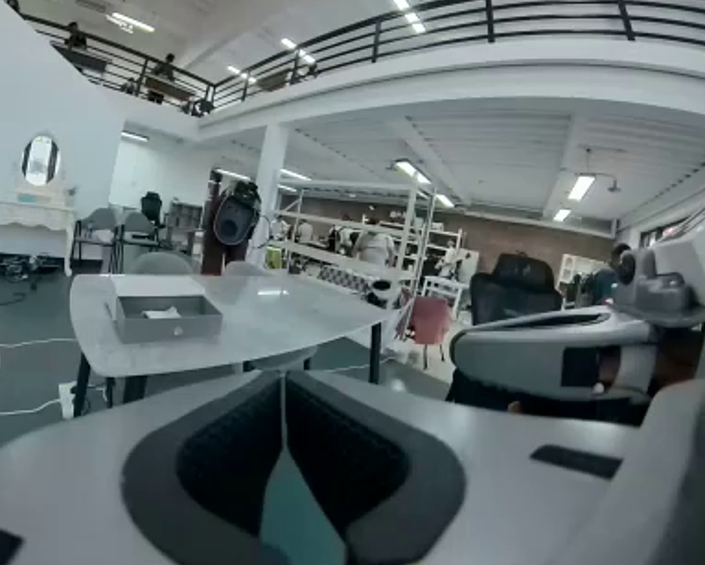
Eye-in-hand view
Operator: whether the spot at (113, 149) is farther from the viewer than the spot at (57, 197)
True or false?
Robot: True.
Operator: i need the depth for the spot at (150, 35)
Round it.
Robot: About 14 feet.
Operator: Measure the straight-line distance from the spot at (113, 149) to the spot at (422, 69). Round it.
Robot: About 12 feet.
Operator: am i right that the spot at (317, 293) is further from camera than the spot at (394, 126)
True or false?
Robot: False.
